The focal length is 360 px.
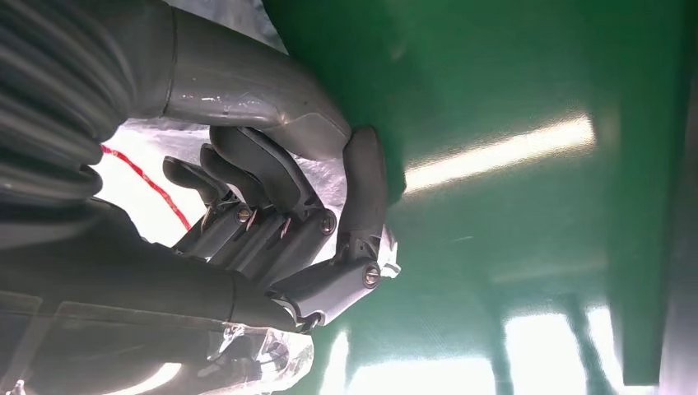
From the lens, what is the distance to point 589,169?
13.8 centimetres

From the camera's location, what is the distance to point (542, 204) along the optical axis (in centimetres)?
15.3

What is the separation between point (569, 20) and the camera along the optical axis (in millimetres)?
113

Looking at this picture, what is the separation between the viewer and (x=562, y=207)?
15.1 centimetres

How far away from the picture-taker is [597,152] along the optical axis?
13.4 centimetres

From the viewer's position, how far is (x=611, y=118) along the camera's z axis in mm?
126

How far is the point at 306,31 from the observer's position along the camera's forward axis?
138 millimetres

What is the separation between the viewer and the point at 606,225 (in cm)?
15.0

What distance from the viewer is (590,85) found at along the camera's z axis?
0.122 metres
